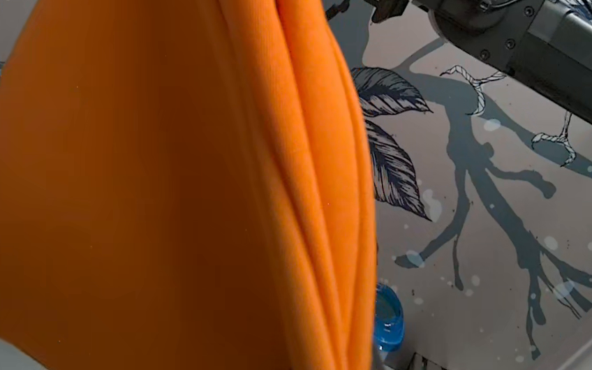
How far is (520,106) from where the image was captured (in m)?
0.590

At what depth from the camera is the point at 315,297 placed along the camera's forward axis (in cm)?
7.1

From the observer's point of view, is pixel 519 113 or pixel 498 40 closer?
pixel 498 40

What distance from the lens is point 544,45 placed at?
0.902 feet

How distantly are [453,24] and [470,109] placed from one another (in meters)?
0.355

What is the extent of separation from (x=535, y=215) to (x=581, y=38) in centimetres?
40.7

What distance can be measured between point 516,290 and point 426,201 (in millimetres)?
171

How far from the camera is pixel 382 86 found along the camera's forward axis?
63.5cm

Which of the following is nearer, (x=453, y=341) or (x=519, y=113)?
(x=519, y=113)

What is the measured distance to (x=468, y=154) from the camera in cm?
62.9

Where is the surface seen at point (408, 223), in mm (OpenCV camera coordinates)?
(165, 47, 688)

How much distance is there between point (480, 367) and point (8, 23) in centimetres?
87.0

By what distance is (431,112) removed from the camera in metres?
0.626

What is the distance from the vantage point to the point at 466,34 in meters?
0.283

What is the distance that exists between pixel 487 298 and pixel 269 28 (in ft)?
2.289

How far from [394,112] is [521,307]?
0.314 m

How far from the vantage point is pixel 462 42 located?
0.942ft

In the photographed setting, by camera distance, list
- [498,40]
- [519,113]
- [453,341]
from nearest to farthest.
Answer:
[498,40] → [519,113] → [453,341]

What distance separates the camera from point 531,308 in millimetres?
675

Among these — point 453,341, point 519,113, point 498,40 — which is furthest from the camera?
point 453,341

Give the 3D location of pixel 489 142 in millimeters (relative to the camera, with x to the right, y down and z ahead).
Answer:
(262, -56, 616)

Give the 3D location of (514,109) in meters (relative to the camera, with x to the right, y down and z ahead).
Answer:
(0.290, -0.094, 0.593)

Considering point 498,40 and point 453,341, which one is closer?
point 498,40
